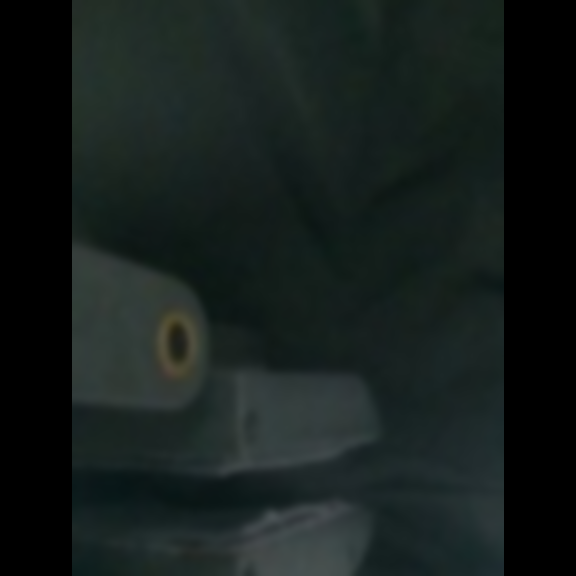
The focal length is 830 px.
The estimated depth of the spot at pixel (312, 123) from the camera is 10.8 centimeters.
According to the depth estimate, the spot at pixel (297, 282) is 10.5 centimeters from the camera.
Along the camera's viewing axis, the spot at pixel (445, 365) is 11.5 centimeters out.
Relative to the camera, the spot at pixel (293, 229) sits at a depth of 10.6 centimeters.
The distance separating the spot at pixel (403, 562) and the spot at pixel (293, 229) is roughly 4.5 centimeters.
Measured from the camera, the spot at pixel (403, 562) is 10.4 centimeters away.
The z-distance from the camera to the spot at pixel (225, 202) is 10.1 centimeters.
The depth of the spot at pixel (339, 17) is 11.3 centimeters.
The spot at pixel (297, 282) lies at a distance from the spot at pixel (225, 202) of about 1.3 centimeters.
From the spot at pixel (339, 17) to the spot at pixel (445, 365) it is 4.9 centimeters.
